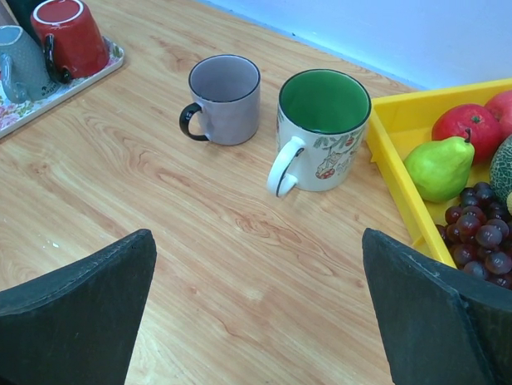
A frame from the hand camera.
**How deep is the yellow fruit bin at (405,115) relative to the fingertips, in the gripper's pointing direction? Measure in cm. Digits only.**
31.1

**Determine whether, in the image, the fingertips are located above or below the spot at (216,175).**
Below.

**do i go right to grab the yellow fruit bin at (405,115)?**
Yes.

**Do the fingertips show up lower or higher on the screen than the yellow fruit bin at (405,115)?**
Lower.

